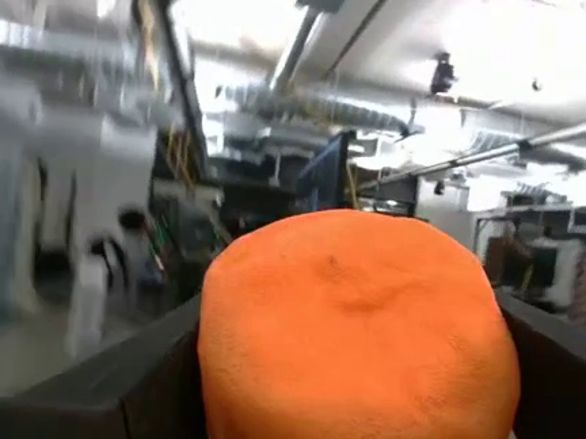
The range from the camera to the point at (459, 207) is 5.02 meters.
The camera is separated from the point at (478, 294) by 0.09 meters.
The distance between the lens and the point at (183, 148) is 4.23 meters.
